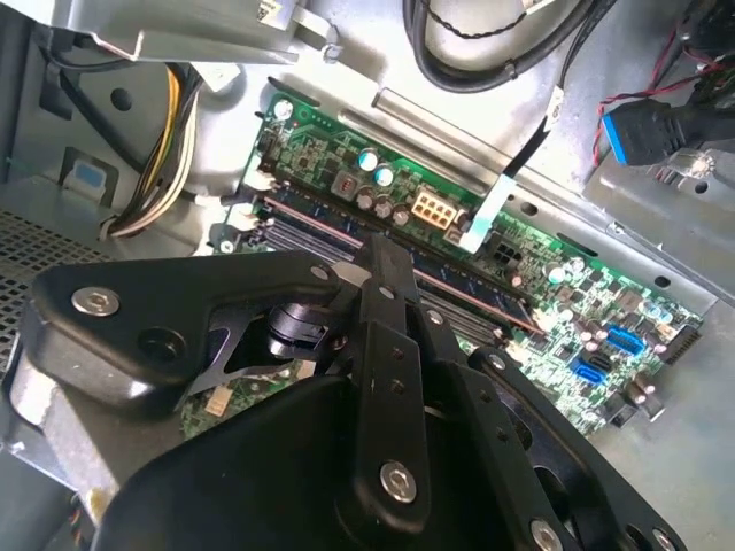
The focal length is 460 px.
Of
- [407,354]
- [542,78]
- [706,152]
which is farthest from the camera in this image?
[542,78]

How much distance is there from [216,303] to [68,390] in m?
0.03

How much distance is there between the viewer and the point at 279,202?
0.19 metres

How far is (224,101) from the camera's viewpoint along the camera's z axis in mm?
209

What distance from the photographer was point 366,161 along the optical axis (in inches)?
7.88

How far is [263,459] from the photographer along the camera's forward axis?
64mm

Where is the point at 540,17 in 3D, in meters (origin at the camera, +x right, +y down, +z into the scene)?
(0.074, -0.109, 0.191)

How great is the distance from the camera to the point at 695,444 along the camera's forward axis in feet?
0.71

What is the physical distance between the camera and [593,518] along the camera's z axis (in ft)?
0.27

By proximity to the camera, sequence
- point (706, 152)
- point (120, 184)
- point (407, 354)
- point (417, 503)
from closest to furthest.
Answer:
1. point (417, 503)
2. point (407, 354)
3. point (706, 152)
4. point (120, 184)

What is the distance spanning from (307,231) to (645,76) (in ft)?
0.55

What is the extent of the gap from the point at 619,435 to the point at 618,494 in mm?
207

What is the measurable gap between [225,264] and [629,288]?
212 millimetres

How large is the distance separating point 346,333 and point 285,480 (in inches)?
1.95

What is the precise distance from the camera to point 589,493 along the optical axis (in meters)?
0.09

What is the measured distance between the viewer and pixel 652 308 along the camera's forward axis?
233 millimetres

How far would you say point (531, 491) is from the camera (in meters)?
0.07

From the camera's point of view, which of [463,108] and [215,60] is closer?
[215,60]

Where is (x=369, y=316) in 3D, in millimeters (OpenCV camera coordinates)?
(1, 10, 106)

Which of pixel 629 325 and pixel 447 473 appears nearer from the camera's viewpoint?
pixel 447 473

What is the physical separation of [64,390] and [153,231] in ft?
0.60

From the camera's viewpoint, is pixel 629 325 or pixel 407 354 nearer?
pixel 407 354

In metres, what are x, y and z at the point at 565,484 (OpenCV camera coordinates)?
(0.040, 0.042, 0.091)
